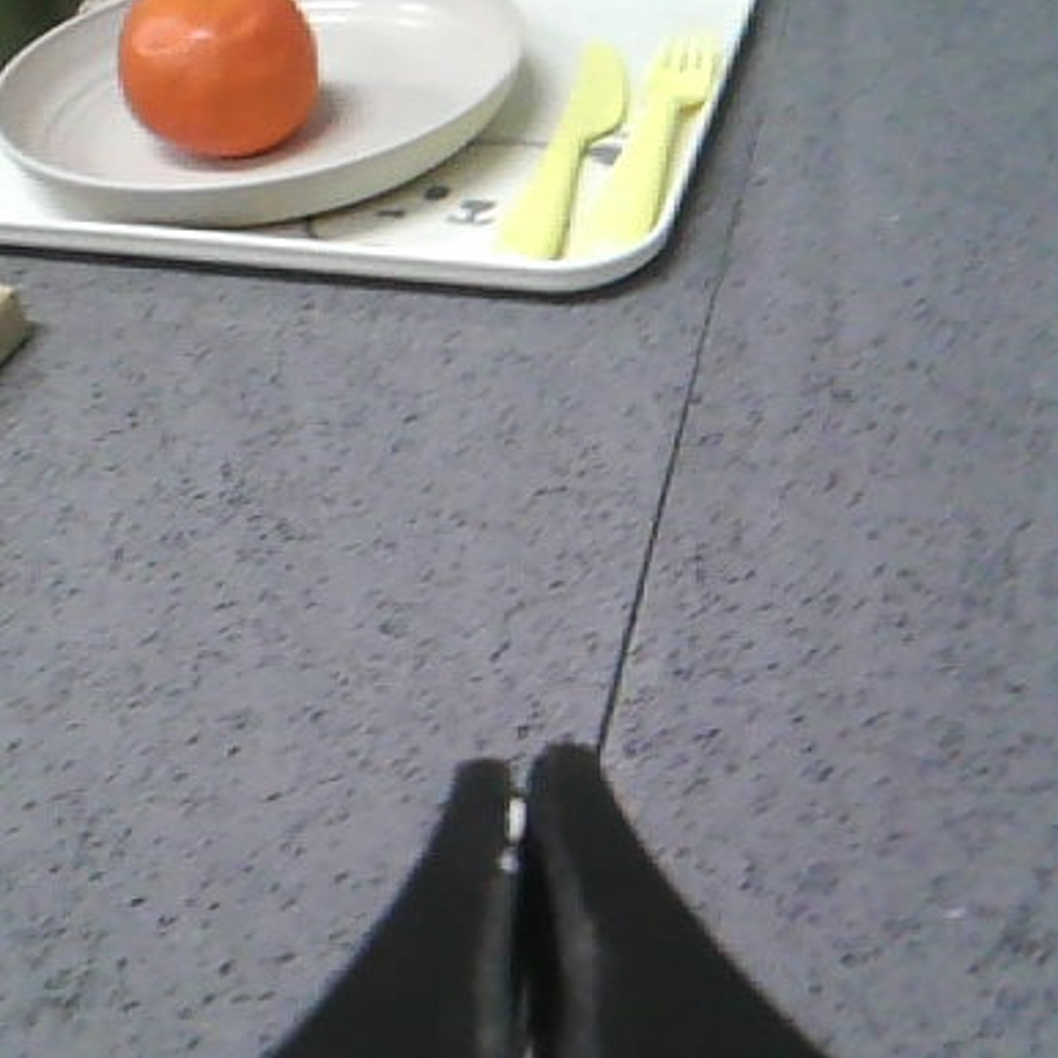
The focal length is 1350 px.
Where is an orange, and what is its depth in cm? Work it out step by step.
Location: (217, 58)
Opposite edges: (119, 61), (316, 61)
Apparent size = 316 − 119 = 197 px
Physical size ≈ 6.8 cm
Distance from the camera = focal length × physical size ÷ apparent size = 1350 × 6.8 ÷ 197 = 46.6 cm
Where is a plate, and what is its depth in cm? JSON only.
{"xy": [420, 39], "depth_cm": 57.9}
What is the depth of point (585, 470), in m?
0.361
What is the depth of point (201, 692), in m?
0.310
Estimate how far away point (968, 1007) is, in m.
0.241
